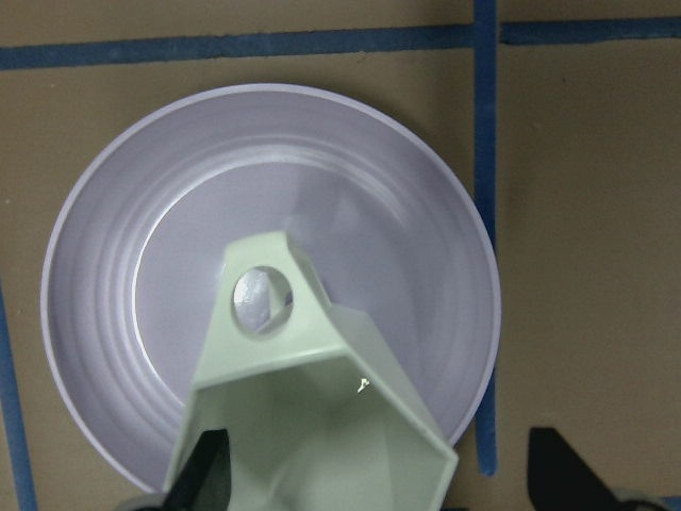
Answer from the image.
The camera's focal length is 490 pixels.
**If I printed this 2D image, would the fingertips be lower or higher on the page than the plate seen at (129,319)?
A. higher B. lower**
B

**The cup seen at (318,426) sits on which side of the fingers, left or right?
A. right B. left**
B

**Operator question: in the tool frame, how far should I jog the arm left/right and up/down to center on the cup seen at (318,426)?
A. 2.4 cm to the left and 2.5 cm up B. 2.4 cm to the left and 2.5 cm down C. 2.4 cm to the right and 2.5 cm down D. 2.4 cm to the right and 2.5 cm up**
B

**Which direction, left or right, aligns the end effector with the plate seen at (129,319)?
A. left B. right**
A

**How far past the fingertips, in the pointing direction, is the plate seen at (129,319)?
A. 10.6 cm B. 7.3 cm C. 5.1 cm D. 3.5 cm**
B

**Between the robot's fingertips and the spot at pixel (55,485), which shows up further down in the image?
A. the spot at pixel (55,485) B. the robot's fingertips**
A

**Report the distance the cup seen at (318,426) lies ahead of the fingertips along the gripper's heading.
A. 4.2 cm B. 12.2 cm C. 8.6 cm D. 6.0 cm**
D

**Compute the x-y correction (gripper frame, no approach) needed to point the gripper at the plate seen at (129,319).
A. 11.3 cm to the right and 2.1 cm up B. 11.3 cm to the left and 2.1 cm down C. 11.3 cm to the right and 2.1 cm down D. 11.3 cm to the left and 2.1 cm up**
D

